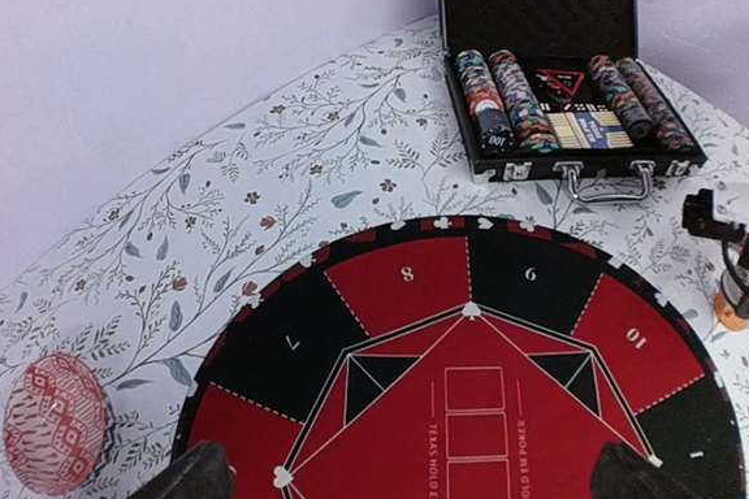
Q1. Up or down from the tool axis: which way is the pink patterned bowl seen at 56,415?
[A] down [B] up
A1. [A] down

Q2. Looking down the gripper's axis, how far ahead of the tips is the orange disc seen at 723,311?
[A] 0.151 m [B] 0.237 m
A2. [B] 0.237 m

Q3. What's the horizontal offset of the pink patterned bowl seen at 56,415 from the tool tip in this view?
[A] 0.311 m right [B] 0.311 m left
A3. [B] 0.311 m left

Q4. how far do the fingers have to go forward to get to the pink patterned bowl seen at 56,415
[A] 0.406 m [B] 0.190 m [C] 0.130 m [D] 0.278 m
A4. [C] 0.130 m

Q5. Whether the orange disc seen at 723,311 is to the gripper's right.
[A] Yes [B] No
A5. [A] Yes

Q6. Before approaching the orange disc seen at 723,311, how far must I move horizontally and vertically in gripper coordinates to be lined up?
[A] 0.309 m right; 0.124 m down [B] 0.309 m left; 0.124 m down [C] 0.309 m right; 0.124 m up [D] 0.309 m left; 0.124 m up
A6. [A] 0.309 m right; 0.124 m down

